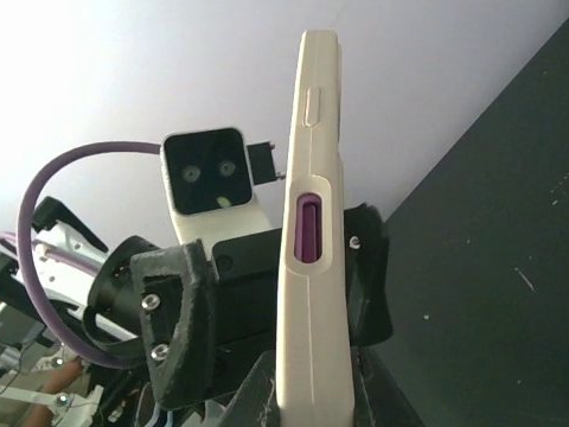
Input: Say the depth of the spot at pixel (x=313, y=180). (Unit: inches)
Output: 3.7 in
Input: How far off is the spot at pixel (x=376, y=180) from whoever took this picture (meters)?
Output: 0.821 m
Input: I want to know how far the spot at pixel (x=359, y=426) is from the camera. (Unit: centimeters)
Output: 6.4 cm
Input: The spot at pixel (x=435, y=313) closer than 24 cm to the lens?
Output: no
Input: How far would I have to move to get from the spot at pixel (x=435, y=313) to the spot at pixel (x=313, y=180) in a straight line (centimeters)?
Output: 51.8 cm
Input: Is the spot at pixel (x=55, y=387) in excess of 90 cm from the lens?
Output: yes
